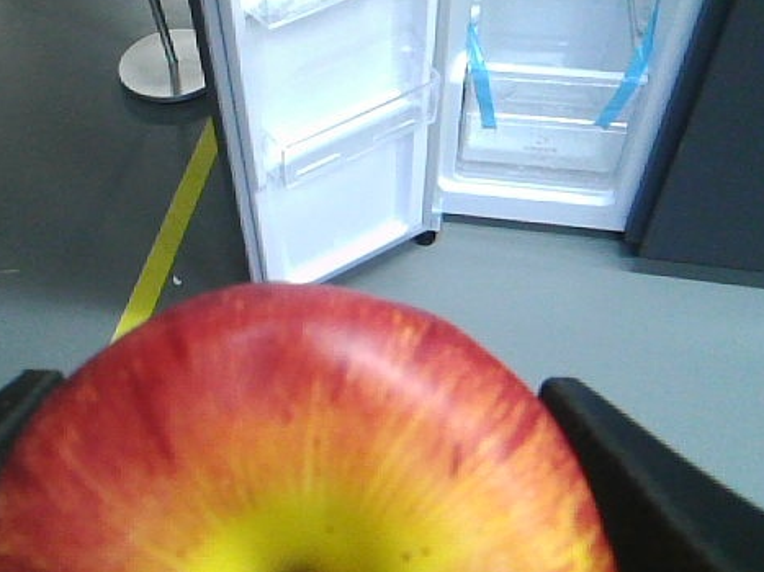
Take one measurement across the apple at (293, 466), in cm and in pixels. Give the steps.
Real span ≈ 6.3 cm
Edge pixels: (4, 466), (578, 466)
Apparent span = 578 - 4 = 574 px
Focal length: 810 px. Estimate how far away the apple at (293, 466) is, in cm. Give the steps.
Depth = focal length × real span / apparent span = 810 × 6.3 / 574 = 8.9 cm
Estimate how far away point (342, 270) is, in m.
1.462
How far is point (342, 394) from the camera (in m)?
0.086
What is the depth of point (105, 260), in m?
1.617
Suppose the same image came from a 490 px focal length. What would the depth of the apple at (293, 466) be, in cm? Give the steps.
Depth = focal length × real span / apparent span = 490 × 6.3 / 574 = 5.4 cm
